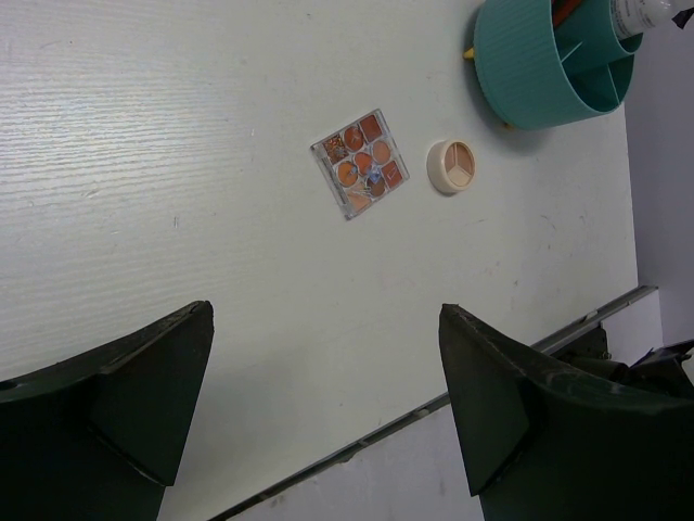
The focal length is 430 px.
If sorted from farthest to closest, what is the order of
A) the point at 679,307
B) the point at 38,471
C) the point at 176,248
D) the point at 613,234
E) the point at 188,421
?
the point at 679,307, the point at 613,234, the point at 176,248, the point at 188,421, the point at 38,471

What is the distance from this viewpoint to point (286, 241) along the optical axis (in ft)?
1.039

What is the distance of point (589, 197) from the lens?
1.829 ft

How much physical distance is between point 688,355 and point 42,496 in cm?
51.2

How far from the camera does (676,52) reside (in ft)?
1.915

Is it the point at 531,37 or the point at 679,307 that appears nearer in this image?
the point at 531,37

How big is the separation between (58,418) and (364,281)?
0.296 metres

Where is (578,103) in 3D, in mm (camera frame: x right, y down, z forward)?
(206, -138, 362)

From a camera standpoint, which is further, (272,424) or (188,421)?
(272,424)

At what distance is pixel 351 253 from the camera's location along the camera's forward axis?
0.349m

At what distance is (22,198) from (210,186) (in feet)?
0.343

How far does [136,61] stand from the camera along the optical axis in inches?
10.16

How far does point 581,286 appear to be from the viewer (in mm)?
551

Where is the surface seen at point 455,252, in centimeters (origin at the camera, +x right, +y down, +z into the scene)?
(11.5, -1.2, 41.7)

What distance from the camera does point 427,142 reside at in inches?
15.49

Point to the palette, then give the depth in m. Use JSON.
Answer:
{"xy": [360, 164], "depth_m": 0.347}

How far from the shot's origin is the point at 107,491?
85mm

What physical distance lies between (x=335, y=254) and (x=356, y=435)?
15.3 cm
